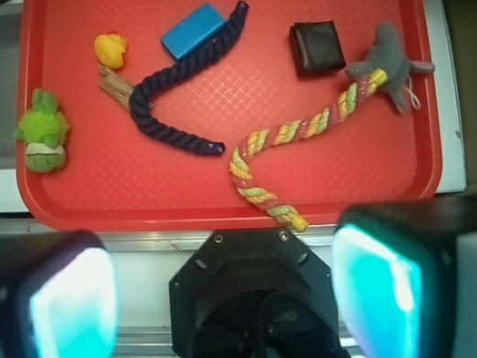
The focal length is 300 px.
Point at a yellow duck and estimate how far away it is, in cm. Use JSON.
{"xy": [111, 44], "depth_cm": 30.1}
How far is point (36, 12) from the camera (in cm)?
31.3
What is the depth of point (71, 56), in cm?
31.9
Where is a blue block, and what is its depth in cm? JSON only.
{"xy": [202, 25], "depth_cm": 31.1}
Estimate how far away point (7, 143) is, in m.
0.32
